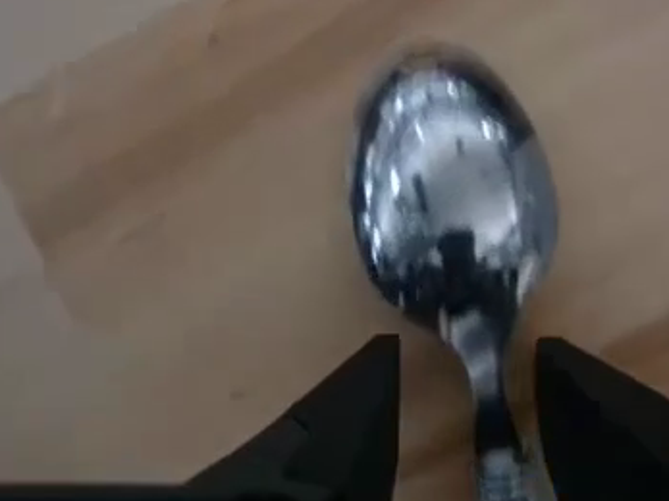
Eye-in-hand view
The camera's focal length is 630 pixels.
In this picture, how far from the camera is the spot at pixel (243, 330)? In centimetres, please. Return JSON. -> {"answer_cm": 11.5}
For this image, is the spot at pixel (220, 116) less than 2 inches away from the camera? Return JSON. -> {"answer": false}
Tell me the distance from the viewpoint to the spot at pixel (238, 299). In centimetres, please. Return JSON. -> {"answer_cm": 11.5}
